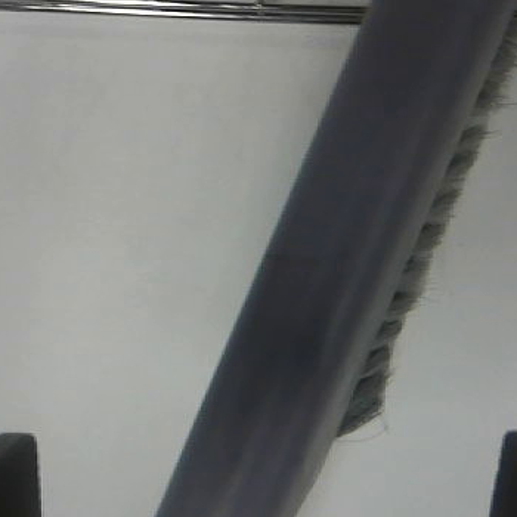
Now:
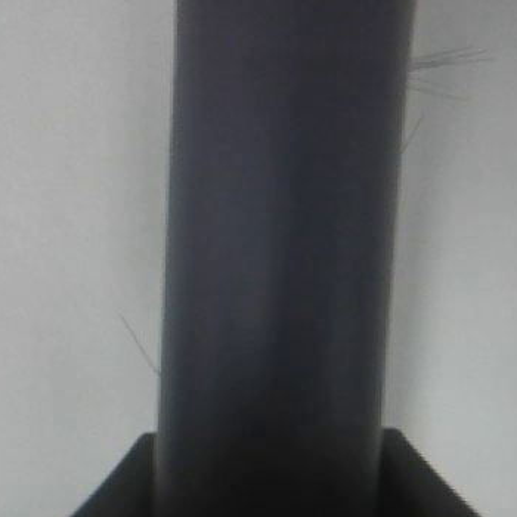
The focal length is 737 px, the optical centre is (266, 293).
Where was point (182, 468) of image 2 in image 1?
moved
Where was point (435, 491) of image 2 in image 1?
on the gripper
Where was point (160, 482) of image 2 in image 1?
on the gripper
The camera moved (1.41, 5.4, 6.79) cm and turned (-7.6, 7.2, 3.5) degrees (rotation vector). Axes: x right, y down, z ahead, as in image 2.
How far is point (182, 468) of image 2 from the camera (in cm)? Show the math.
Same point in image 1: it moved, so can't triangulate
Estimated depth ≈ 9.2 cm
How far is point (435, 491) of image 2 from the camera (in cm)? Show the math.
Same point in image 1: it moves with the camera, so can't triangulate
Estimated depth ≈ 9.7 cm
